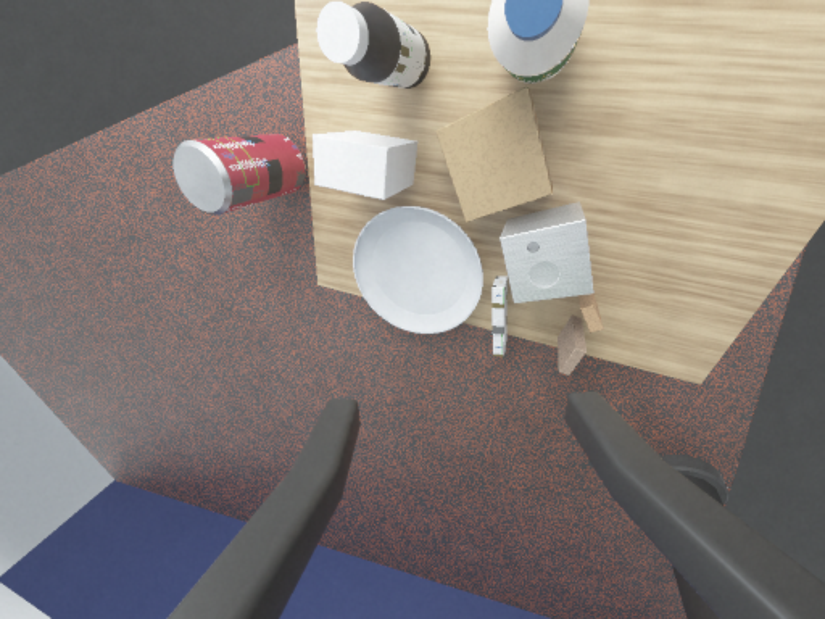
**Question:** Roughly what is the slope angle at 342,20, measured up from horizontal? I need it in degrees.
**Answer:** about 0 degrees

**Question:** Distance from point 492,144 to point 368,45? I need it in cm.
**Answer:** about 11.7 centimetres

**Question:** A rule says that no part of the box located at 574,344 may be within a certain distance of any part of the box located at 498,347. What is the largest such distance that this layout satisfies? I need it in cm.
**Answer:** about 5.9 centimetres

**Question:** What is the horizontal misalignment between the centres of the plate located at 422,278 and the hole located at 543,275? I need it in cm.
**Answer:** about 14.7 centimetres

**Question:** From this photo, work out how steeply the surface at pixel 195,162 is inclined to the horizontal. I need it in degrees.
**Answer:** about 0 degrees

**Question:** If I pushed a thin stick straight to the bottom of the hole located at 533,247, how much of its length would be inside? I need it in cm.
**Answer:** about 0.8 centimetres

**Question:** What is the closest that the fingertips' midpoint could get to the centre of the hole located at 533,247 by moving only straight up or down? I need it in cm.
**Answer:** about 2.7 centimetres

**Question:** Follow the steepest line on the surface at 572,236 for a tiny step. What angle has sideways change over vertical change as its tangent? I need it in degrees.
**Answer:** about 90 degrees

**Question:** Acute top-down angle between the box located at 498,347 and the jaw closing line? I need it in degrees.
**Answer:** about 86 degrees

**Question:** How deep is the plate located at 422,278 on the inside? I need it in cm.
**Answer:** about 1.5 centimetres

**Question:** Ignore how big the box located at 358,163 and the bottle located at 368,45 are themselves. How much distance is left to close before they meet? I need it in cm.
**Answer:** about 4.3 centimetres

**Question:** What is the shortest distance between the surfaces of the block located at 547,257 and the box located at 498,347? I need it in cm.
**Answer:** about 1.2 centimetres

